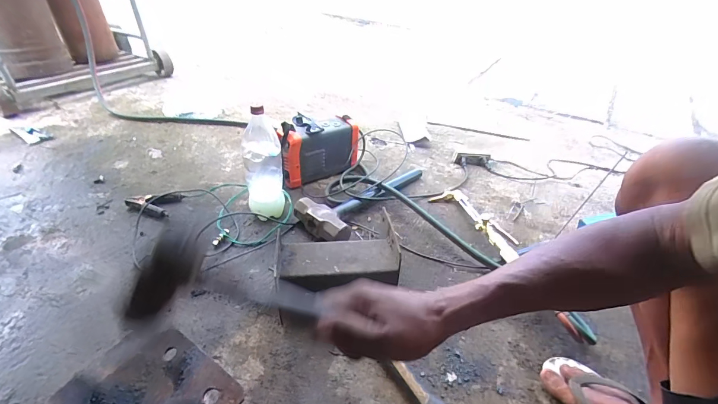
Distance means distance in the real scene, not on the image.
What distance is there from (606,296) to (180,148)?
4.026 feet

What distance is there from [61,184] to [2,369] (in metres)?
0.585

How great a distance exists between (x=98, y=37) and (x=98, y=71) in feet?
0.614

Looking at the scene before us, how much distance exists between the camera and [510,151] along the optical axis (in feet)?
4.693

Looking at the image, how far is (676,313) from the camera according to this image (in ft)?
1.233

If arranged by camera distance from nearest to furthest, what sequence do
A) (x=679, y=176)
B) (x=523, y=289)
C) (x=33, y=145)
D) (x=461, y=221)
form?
(x=523, y=289) < (x=679, y=176) < (x=461, y=221) < (x=33, y=145)

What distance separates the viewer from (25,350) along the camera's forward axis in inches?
24.31

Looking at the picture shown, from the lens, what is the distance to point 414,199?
1017 mm

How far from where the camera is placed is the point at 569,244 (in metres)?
0.348

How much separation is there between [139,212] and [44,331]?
32.7 centimetres

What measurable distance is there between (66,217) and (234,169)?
43.8 cm

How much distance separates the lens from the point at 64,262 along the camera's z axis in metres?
0.781

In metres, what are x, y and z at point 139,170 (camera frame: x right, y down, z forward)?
(-0.672, -0.095, 1.074)

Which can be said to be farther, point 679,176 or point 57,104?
point 57,104

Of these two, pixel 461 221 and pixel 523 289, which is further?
pixel 461 221

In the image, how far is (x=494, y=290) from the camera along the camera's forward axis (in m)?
0.330

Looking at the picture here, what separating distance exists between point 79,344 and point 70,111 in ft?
3.836

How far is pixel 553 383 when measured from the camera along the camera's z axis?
0.567 m

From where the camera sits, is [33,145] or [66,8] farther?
[66,8]

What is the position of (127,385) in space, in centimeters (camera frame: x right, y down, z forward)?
(-23.4, 18.6, 35.6)

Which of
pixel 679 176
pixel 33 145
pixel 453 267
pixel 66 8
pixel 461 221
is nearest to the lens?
pixel 679 176

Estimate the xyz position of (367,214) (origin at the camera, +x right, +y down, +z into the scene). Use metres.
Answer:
(0.022, 0.034, 0.968)

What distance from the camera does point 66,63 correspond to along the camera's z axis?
60.22 inches
